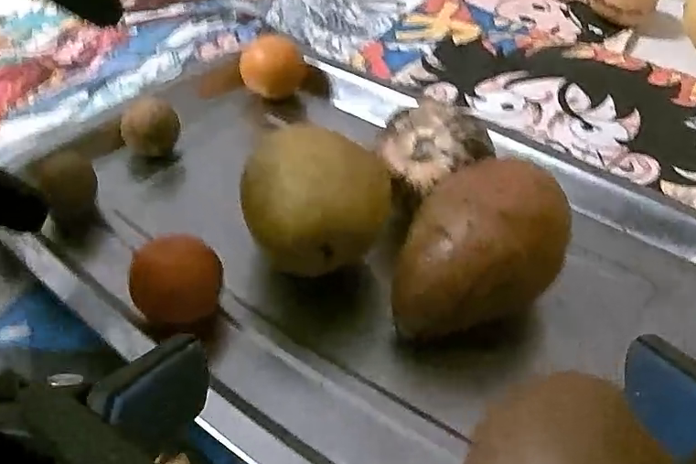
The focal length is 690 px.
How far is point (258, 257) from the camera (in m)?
0.270
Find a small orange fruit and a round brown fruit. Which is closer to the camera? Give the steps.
Small orange fruit: at (273, 70), depth ≈ 35.3 cm
Round brown fruit: at (152, 123), depth ≈ 30.2 cm
Compare the depths: 30.2 < 35.3
Closer: round brown fruit
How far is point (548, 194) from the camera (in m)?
0.233
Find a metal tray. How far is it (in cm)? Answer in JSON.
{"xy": [309, 358], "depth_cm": 23.1}
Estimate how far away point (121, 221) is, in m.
0.279
